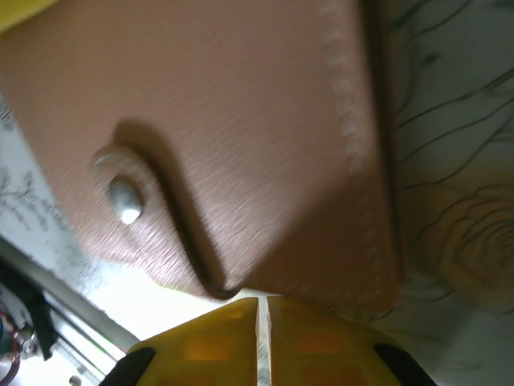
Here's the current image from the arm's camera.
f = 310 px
Operator check: the snap stud at (124,199) left or right of TCP? Use a full sentence.
Answer: Compared with the jaws, the snap stud at (124,199) is off to the left.
Find the distance between the snap stud at (124,199) and the camera. Use a full sentence.
Answer: The camera sees the snap stud at (124,199) at a depth of 8.2 centimeters.
